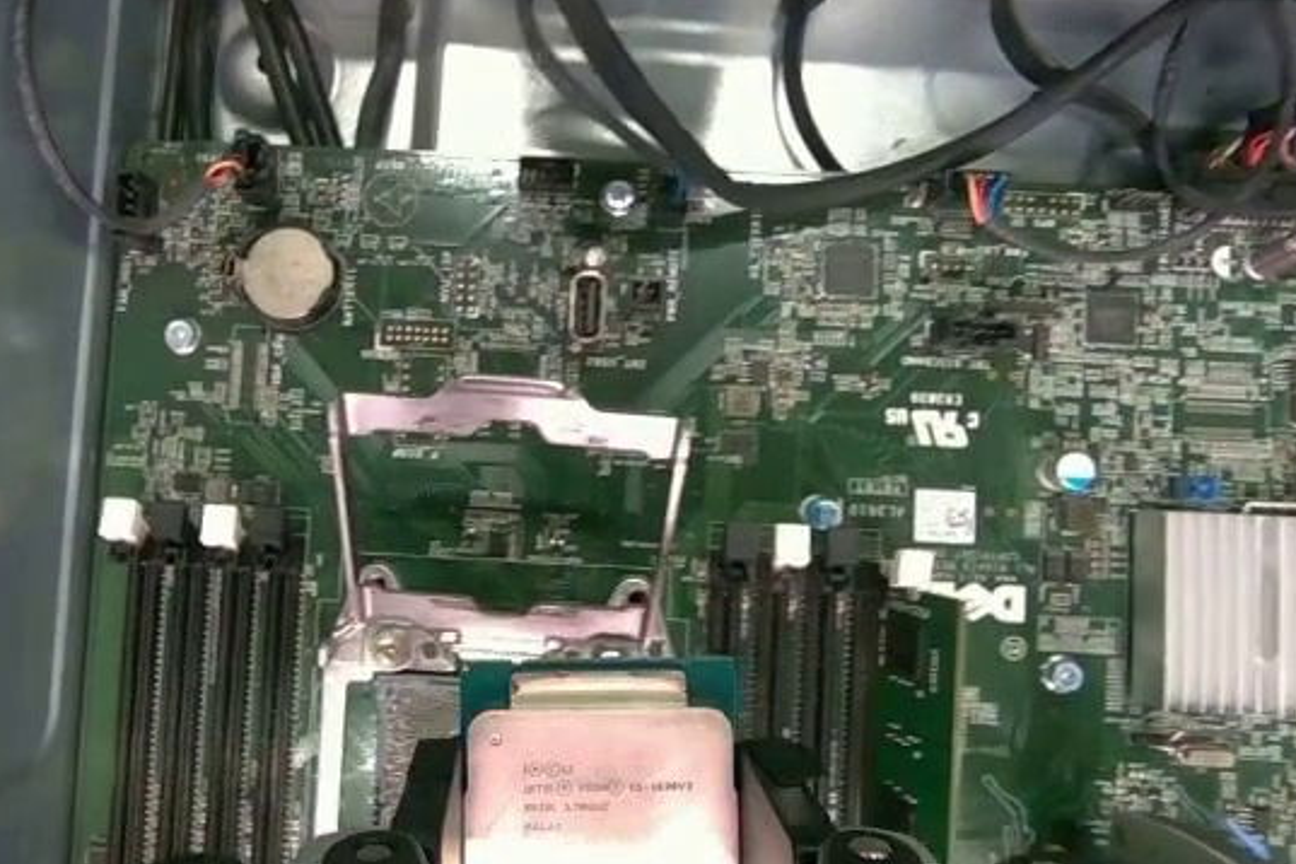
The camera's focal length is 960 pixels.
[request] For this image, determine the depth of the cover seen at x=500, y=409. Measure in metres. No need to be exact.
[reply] 0.21 metres.
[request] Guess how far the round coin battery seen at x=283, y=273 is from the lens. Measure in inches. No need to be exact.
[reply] 8 inches.
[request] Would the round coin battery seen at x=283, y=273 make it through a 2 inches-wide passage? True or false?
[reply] True.
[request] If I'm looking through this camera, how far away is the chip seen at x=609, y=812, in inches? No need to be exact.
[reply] 6 inches.
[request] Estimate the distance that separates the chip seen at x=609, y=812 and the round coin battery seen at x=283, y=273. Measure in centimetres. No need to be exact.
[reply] 13 centimetres.
